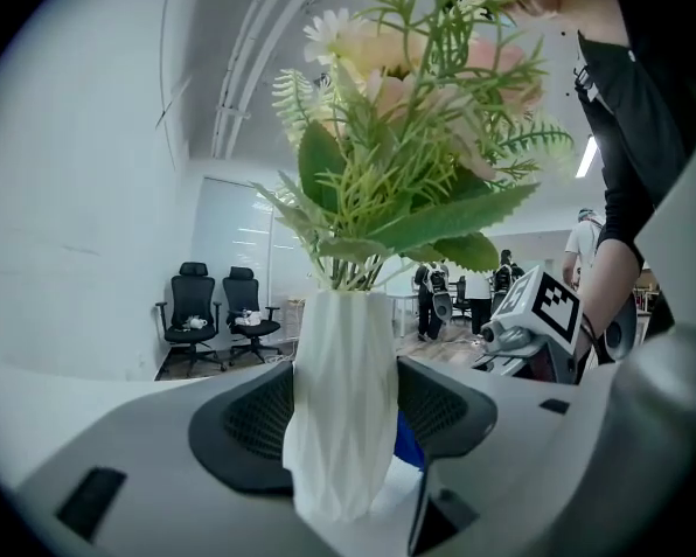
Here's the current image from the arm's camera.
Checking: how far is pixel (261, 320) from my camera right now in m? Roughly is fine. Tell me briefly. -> About 2.1 m.
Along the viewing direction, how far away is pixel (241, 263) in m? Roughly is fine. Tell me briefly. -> I'd say 2.1 m.
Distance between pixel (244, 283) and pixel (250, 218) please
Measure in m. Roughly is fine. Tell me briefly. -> It comes to 0.9 m.
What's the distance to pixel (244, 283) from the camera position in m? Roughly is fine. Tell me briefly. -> Roughly 2.1 m.
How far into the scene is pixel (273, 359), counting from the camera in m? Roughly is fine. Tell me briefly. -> I'd say 1.9 m.
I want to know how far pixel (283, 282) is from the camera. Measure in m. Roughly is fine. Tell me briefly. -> Maybe 2.6 m.
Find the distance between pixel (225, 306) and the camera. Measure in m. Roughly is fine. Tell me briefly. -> 1.9 m or so.
